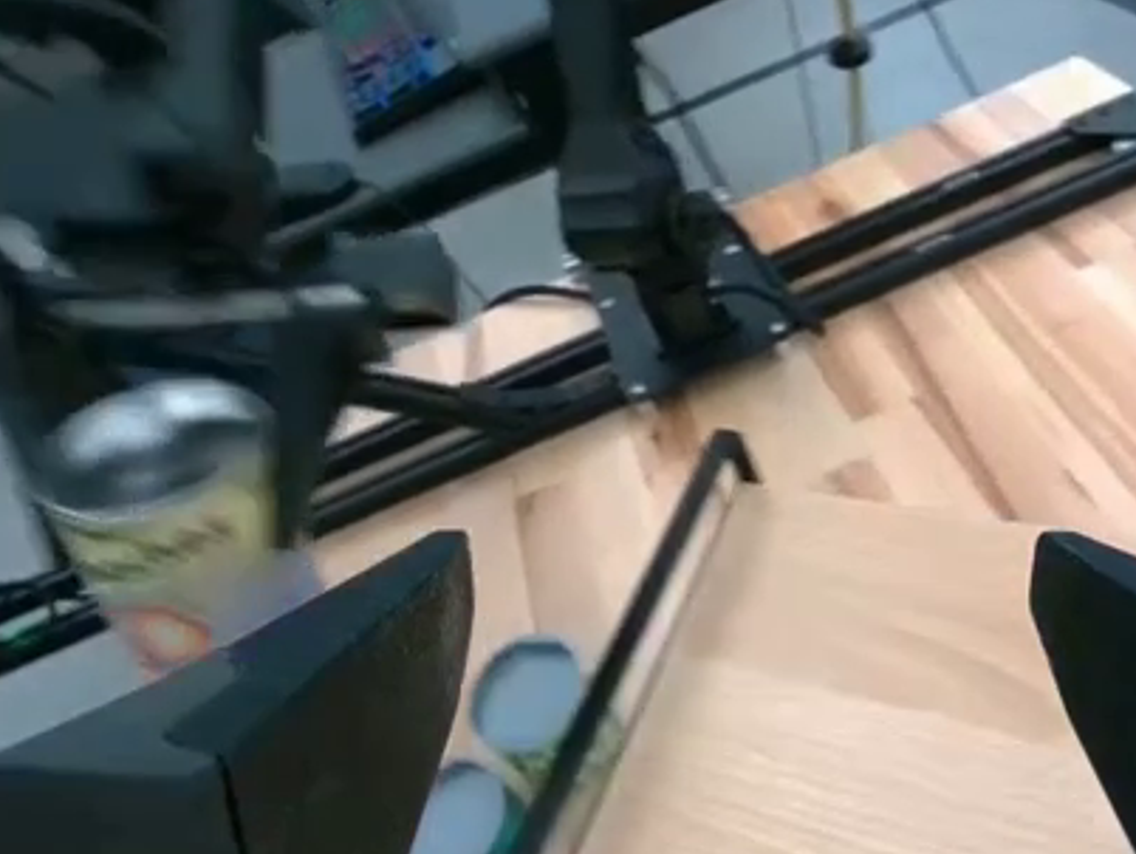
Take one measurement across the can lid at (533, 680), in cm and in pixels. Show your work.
True span ≈ 6.1 cm
Endpoints: (499, 751), (554, 639)
Span in the image = sqrt((554 - 499)^2 + (751 - 639)^2) = 125 px
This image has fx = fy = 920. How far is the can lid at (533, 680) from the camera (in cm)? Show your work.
Depth = focal length * true span / span in the image = 920 * 6.1 / 125 = 44.9 cm
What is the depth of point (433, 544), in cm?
10.0
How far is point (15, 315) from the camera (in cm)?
28.4
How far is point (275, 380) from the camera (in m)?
0.289
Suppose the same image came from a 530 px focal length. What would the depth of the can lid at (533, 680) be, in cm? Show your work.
Depth = focal length * true span / span in the image = 530 * 6.1 / 125 = 25.9 cm
